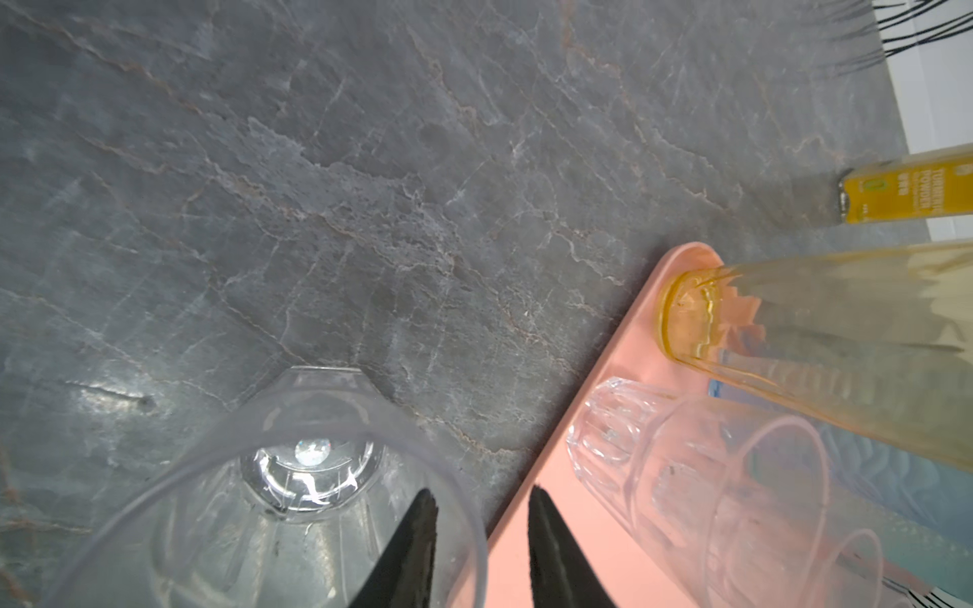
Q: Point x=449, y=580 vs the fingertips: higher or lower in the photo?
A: lower
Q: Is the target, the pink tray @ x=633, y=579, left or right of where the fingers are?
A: right
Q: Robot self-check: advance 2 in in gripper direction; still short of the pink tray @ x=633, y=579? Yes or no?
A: yes
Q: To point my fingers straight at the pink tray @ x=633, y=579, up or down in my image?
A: down
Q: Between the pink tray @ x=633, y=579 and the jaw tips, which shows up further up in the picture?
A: the jaw tips
